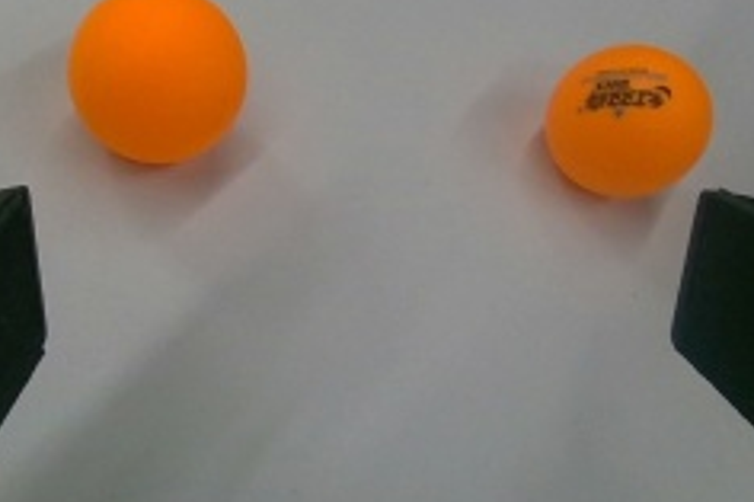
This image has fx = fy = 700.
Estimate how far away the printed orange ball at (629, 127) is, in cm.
17.7
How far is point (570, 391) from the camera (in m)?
0.160
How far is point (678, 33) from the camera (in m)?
0.245
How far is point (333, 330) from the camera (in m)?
0.155
